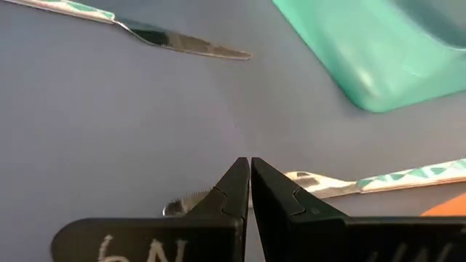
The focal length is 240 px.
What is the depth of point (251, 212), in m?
0.129
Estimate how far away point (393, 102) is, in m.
0.174
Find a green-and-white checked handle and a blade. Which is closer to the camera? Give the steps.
Green-and-white checked handle: at (444, 173), depth ≈ 17.2 cm
Blade: at (161, 37), depth ≈ 19.4 cm
Depths: 17.2 < 19.4
Answer: green-and-white checked handle
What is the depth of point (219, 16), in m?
0.229
